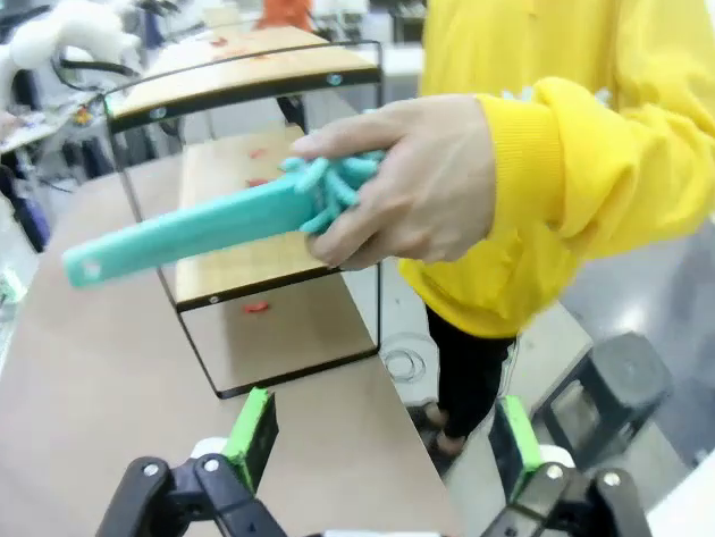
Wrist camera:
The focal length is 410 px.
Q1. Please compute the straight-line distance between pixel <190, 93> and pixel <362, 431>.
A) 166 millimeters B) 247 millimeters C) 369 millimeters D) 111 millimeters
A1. C

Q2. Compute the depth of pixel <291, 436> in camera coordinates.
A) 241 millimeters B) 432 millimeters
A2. B

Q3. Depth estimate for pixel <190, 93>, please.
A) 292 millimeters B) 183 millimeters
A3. A

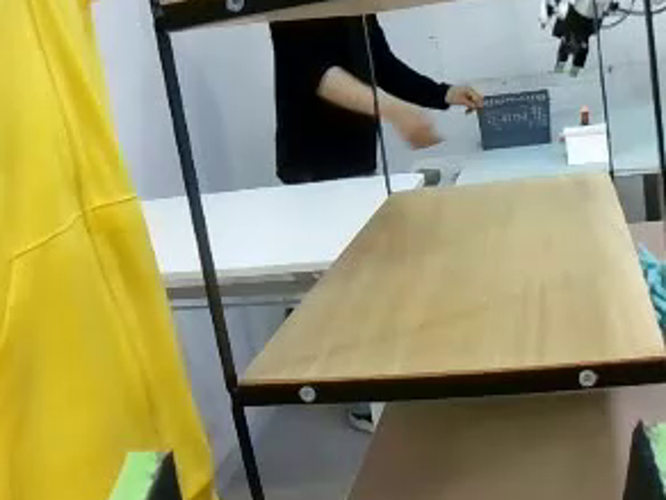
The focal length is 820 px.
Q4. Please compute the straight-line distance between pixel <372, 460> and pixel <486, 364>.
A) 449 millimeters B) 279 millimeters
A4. B

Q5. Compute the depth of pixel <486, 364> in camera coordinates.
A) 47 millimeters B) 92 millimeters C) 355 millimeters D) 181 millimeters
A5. C

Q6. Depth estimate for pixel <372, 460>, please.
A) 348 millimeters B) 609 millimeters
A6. B

